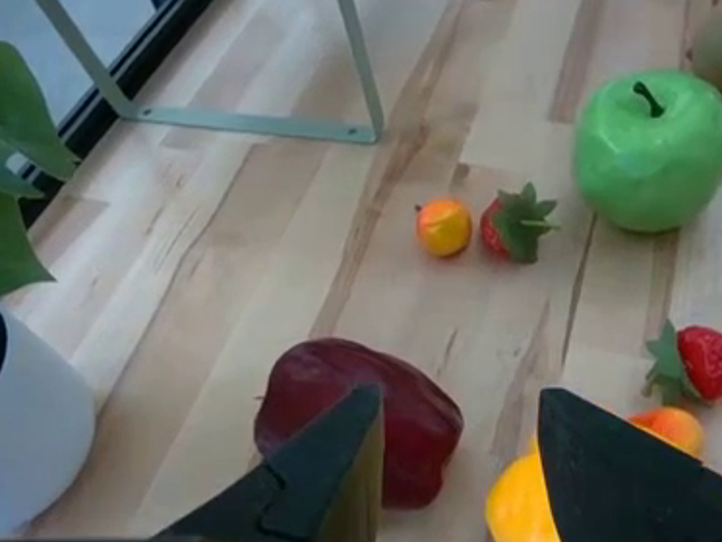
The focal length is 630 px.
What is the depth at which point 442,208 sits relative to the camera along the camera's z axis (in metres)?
0.332

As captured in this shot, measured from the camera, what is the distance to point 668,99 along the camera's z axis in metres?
0.290

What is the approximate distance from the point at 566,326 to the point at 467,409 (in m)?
0.065

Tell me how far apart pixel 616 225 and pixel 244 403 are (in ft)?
0.684

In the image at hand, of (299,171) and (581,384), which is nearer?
(581,384)

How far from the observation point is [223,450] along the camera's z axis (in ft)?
1.002

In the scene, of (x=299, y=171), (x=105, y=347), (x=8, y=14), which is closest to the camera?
(x=105, y=347)

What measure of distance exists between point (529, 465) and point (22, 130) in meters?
0.215

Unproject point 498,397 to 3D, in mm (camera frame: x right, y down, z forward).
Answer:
(65, 59, 288)

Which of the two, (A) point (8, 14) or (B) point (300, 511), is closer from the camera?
(B) point (300, 511)

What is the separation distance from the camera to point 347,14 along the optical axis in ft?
1.120

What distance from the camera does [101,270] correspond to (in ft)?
1.310

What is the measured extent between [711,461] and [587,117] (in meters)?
0.168

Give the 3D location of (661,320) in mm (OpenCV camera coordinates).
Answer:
(145, 24, 292)

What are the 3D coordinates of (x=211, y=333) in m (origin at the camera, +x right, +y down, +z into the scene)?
(-0.081, 0.035, 0.349)

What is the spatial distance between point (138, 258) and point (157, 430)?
12.3 centimetres

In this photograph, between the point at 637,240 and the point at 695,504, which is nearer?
the point at 695,504

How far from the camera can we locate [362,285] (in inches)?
13.61

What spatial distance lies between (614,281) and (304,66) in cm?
28.8

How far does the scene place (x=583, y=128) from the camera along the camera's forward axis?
304 mm

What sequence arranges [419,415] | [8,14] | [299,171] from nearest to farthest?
[419,415]
[299,171]
[8,14]

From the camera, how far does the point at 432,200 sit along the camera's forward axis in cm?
37.2

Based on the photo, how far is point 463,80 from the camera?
431 mm
